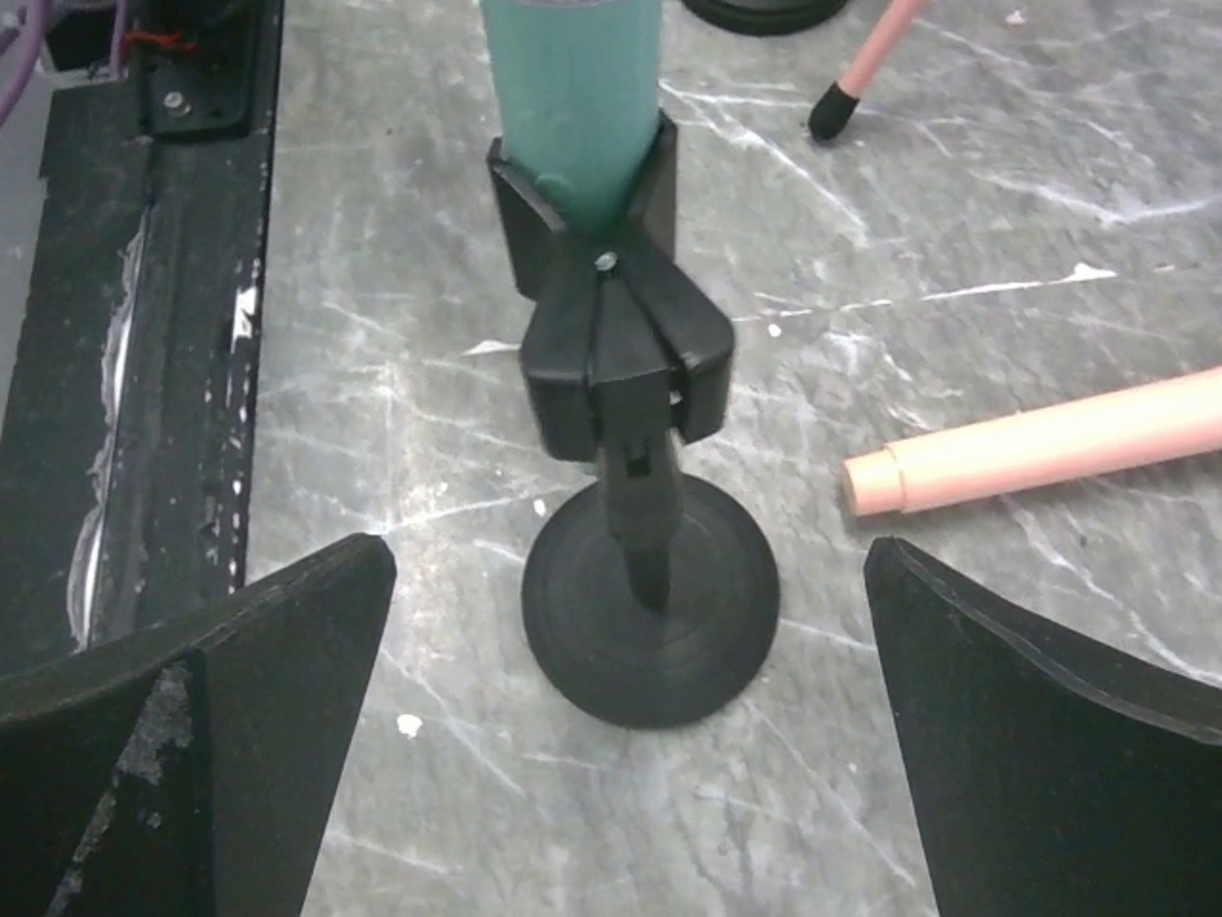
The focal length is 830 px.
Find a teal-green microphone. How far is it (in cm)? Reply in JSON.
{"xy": [575, 48], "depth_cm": 15.5}
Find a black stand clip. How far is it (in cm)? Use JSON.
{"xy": [653, 577], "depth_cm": 32.1}
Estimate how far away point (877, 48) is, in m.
0.413
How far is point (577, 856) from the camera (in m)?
0.322
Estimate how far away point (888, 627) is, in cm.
13.8
